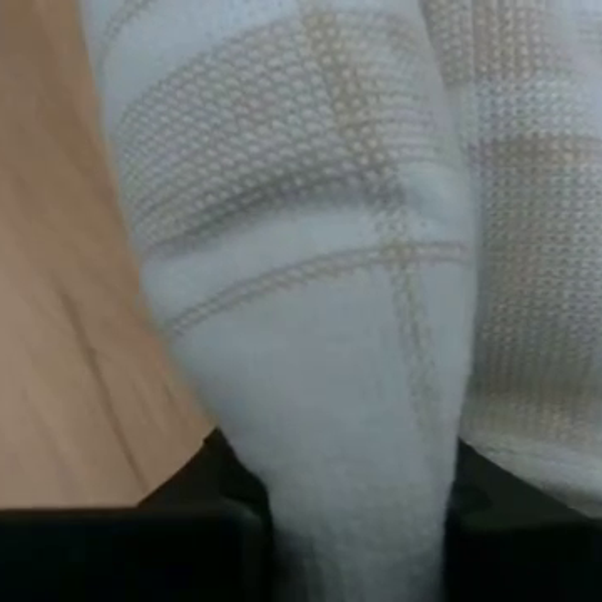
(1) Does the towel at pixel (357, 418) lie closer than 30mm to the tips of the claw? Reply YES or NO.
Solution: NO.
